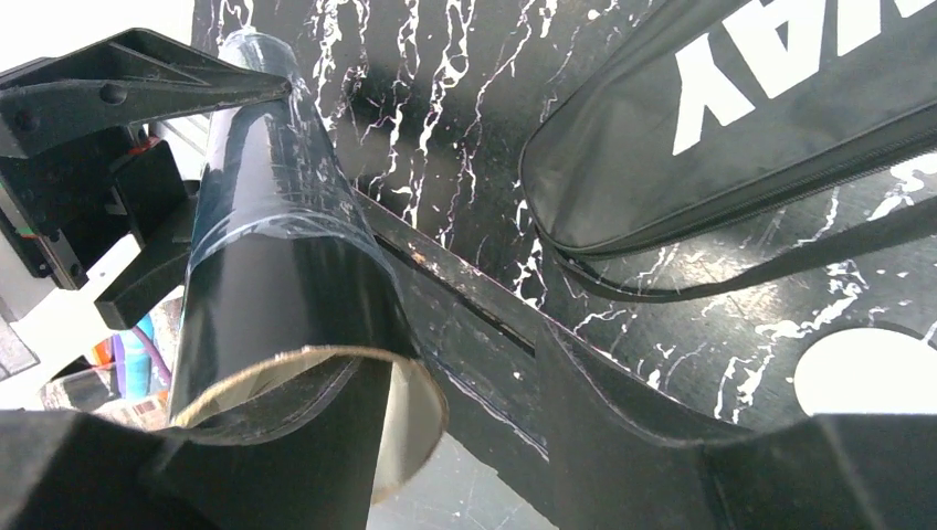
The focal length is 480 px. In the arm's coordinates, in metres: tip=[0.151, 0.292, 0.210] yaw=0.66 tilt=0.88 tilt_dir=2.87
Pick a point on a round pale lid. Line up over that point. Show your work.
Round pale lid: at (867, 370)
Going straight down, the gripper lands at: (464, 333)
Error right in the image ≈ 0.118 m
Error up in the image ≈ -0.051 m
Image right, in the arm's axes = (cos(yaw), sin(yaw)) = (cos(0.66), sin(0.66)) = (0.790, 0.613)
Image up, in the arm's axes = (-sin(yaw), cos(yaw)) = (-0.613, 0.790)
Move = error right · image right + error up · image up = 0.118 · (0.790, 0.613) + (-0.051) · (-0.613, 0.790) = (0.124, 0.032) m
Goal = tip + move = (0.151, 0.292) + (0.124, 0.032) = (0.275, 0.324) m
Distance to move = √(0.124² + 0.032²) = 0.128 m
Lined up already (within 0.02 m)? 0.128 ≥ 0.02, so no
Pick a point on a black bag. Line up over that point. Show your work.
Black bag: at (751, 122)
Going straight down, the gripper lands at: (464, 333)
Error right in the image ≈ 0.052 m
Error up in the image ≈ 0.079 m
Image right, in the arm's axes = (cos(yaw), sin(yaw)) = (cos(0.66), sin(0.66)) = (0.790, 0.613)
Image up, in the arm's axes = (-sin(yaw), cos(yaw)) = (-0.613, 0.790)
Move = error right · image right + error up · image up = 0.052 · (0.790, 0.613) + 0.079 · (-0.613, 0.790) = (-0.007, 0.094) m
Goal = tip + move = (0.151, 0.292) + (-0.007, 0.094) = (0.144, 0.386) m
Distance to move = √((-0.007)² + 0.094²) = 0.094 m
Lined up already (within 0.02 m)? 0.094 ≥ 0.02, so no
